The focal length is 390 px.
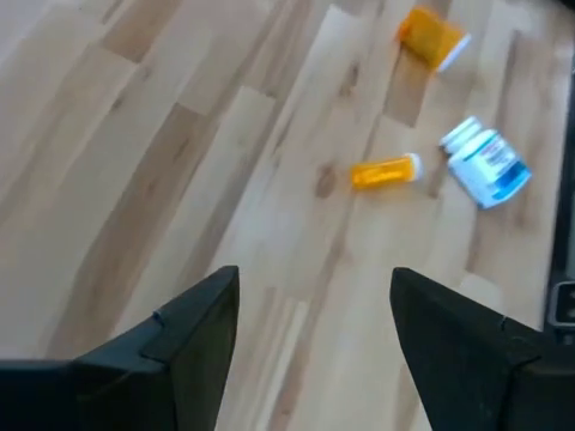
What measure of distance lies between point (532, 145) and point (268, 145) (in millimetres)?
309

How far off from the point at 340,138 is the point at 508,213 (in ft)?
0.641

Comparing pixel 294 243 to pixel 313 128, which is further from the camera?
pixel 313 128

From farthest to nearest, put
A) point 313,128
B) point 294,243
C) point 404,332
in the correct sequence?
point 313,128 → point 294,243 → point 404,332

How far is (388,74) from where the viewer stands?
0.415 m

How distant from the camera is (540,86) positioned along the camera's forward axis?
0.472 meters

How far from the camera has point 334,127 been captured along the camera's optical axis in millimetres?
379

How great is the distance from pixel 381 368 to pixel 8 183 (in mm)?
329

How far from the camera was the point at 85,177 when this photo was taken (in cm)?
30.7

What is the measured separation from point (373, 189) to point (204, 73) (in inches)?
7.55

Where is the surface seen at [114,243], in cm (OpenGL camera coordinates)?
(-13.4, -2.2, -29.9)

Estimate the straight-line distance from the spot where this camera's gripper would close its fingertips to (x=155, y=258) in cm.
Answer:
22.6

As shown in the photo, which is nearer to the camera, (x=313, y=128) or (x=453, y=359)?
(x=453, y=359)

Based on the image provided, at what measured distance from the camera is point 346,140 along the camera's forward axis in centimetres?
37.8

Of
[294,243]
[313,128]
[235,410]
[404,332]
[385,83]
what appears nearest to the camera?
[404,332]

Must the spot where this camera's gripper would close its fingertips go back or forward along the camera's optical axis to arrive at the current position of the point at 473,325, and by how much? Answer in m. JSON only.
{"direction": "back", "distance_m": 0.038}

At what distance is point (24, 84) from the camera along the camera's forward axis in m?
0.315

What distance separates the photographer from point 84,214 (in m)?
0.299

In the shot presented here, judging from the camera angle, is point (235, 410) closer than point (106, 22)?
Yes

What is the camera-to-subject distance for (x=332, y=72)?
39.8cm

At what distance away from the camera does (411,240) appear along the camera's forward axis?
365 millimetres

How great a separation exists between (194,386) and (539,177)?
0.473 metres

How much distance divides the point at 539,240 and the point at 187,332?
0.439 metres

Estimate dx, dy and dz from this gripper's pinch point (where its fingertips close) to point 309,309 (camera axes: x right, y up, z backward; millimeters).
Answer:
(8, -58, -213)

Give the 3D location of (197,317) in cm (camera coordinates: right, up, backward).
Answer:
(-1.7, -1.9, -7.3)

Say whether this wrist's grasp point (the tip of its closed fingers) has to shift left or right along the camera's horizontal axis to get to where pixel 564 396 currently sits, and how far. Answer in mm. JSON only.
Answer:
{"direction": "right", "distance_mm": 26}

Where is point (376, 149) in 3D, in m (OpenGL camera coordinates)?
(0.088, 0.066, -0.384)
